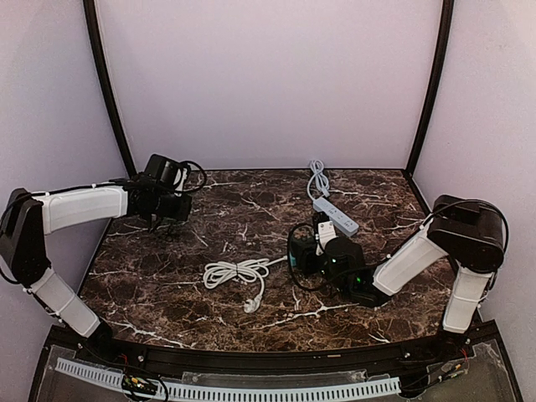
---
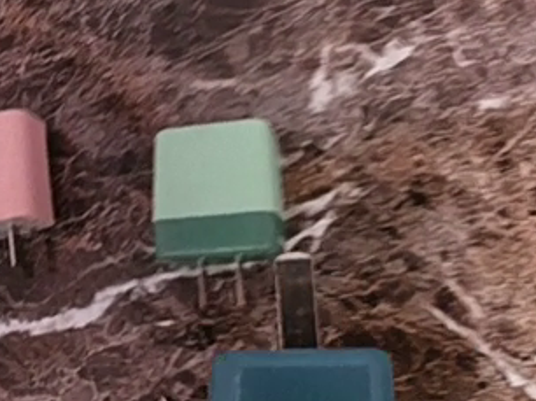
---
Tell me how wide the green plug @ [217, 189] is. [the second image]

4.3 cm

